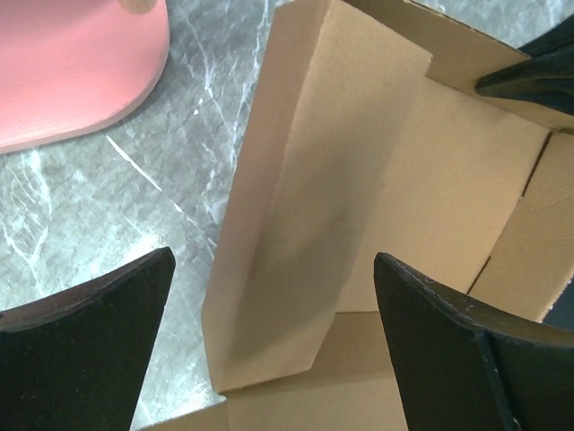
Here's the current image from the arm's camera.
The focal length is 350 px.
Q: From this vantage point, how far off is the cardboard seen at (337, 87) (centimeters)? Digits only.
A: 13.2
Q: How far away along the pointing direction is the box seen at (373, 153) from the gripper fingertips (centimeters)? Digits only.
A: 3.7
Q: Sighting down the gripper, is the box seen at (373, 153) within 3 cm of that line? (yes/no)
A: no
